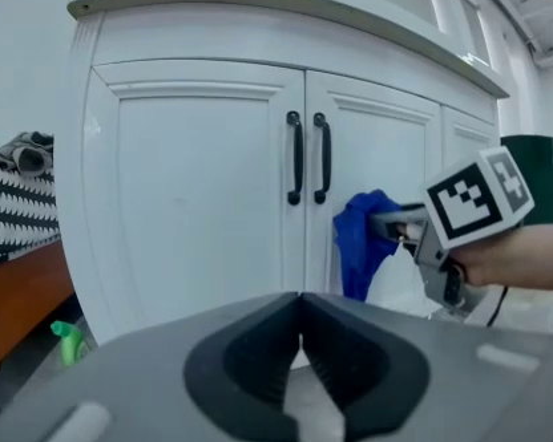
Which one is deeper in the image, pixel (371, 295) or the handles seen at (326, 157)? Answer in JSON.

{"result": "pixel (371, 295)"}

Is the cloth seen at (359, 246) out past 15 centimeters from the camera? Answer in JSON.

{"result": true}

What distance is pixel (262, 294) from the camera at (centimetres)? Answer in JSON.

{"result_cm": 29}

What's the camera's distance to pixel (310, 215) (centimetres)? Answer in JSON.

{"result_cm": 27}

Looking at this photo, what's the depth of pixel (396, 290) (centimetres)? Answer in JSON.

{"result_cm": 35}

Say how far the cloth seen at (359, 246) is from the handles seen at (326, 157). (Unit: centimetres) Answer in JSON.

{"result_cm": 13}

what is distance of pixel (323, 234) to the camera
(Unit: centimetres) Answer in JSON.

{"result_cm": 28}

